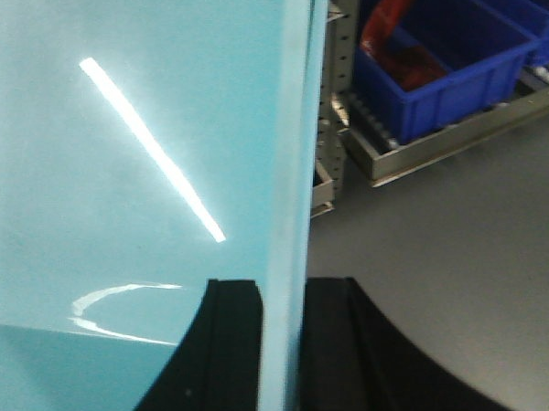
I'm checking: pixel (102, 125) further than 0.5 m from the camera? No
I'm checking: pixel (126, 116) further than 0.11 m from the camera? Yes
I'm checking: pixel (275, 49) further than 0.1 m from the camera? Yes
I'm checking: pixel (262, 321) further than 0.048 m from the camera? Yes
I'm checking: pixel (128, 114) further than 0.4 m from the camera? No
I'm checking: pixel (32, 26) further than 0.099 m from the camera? Yes
